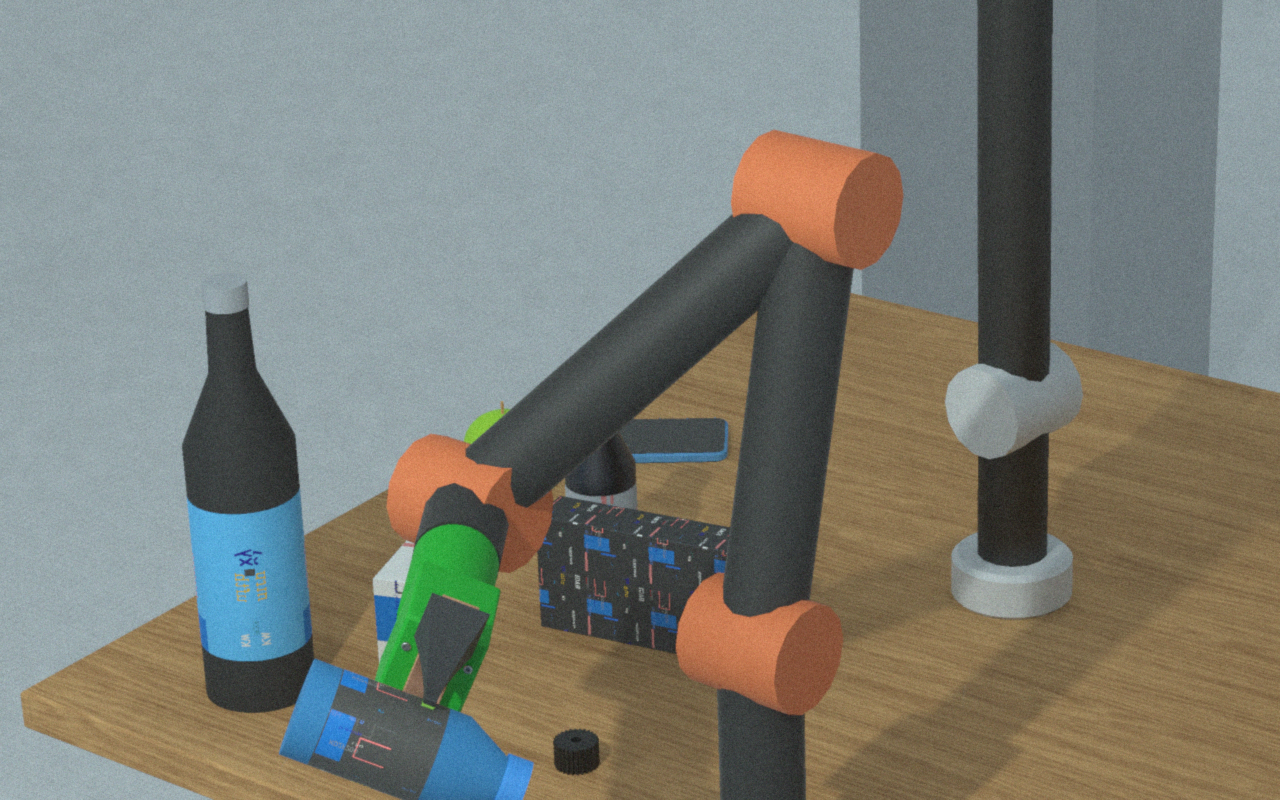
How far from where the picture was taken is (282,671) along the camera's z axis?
2225 mm

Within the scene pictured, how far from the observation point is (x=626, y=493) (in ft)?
7.672

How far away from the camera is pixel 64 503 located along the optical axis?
436.4 centimetres

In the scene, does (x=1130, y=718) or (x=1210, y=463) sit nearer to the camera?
(x=1130, y=718)

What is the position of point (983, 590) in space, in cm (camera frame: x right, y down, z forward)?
(24.2, 13.4, 231.1)

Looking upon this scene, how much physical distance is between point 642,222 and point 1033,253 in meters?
3.055

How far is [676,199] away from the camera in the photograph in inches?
210.78

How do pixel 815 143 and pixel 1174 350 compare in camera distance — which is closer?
pixel 815 143

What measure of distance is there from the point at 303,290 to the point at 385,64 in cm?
112.6

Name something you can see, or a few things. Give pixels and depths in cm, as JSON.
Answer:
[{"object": "gear", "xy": [576, 751], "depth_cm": 213.2}, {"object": "box", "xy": [623, 571], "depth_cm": 228.0}]

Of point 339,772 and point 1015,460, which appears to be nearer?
point 339,772

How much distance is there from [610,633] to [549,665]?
54mm

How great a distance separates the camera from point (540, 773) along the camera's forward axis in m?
2.143

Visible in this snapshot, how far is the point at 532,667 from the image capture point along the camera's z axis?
2.277 m

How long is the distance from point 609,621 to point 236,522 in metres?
0.288

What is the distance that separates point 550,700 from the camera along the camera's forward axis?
2233 millimetres

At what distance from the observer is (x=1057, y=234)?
4.116 meters

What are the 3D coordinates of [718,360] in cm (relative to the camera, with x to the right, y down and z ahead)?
(6.6, -3.3, 276.5)
